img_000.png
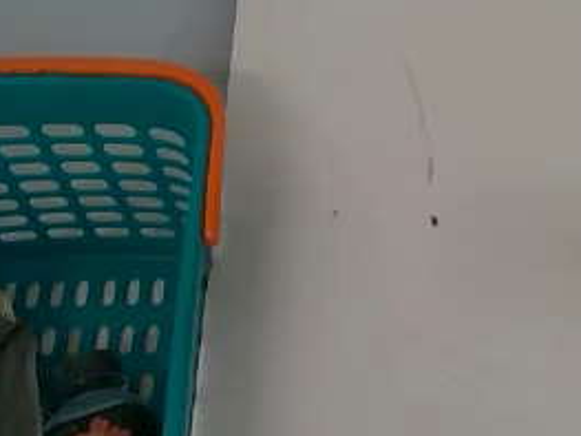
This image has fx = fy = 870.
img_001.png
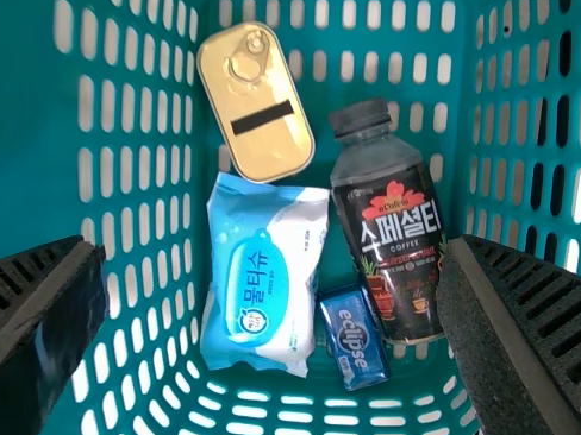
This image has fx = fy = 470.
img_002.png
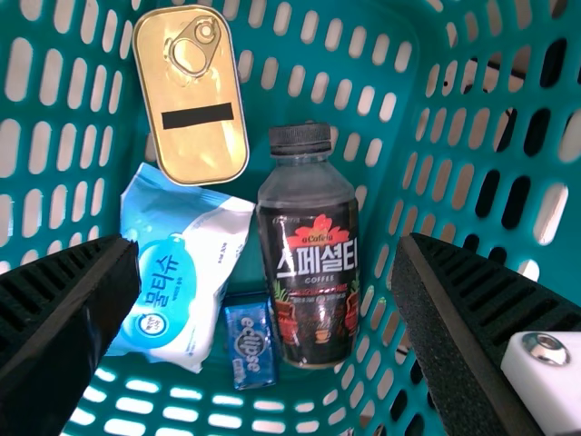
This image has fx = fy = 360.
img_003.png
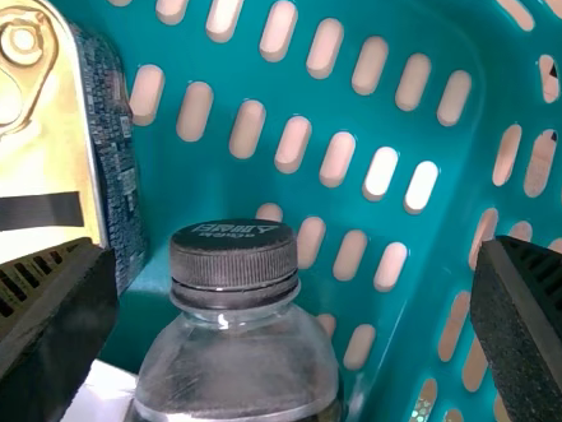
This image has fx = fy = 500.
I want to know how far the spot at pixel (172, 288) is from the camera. 15.6 cm
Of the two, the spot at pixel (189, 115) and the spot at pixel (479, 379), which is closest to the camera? the spot at pixel (479, 379)
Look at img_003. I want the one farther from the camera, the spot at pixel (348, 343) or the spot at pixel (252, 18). the spot at pixel (348, 343)
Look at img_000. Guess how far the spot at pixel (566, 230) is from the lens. 48.2 cm
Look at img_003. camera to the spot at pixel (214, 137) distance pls 18.8 cm
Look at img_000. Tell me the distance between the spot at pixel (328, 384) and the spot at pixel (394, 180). 13.0 cm
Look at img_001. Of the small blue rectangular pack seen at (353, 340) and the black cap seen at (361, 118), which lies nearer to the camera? the black cap
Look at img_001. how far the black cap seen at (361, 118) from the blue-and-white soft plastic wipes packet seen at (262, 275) 12.4 cm
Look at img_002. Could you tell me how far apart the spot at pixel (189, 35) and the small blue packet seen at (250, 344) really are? 22.0 cm
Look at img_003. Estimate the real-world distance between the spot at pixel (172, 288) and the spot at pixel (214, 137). 6.1 cm
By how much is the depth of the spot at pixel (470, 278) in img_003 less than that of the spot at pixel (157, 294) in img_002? 6.1 cm
